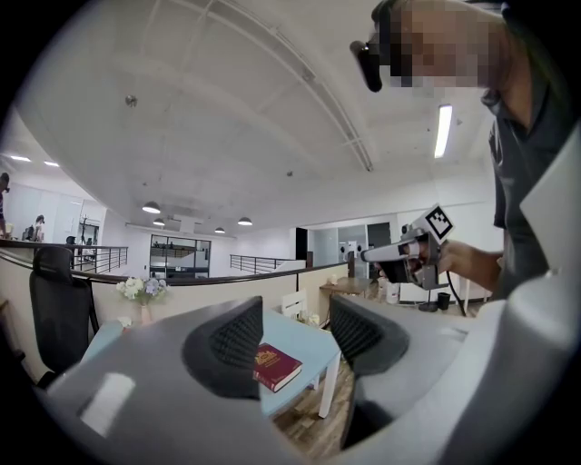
1. what depth is the surface at (310, 188) at
(in feet) Return JSON.
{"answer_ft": 14}
2. what depth is the surface at (332, 291) at
(in feet) Return JSON.
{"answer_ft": 6}
3. what depth is the surface at (180, 227) at
(in feet) Return JSON.
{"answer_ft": 17}
